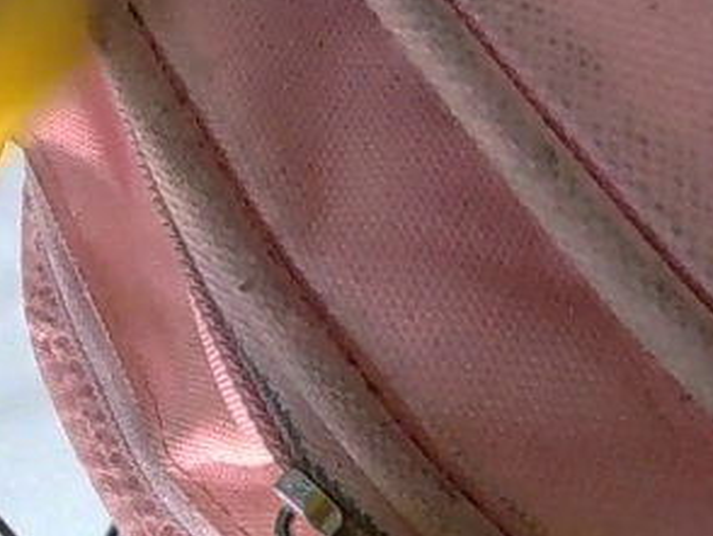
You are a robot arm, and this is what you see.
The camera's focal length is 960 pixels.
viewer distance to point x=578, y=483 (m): 0.097
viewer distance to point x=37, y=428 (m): 0.268
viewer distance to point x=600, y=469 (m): 0.096
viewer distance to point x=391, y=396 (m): 0.103
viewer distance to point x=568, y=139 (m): 0.098
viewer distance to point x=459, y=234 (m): 0.105
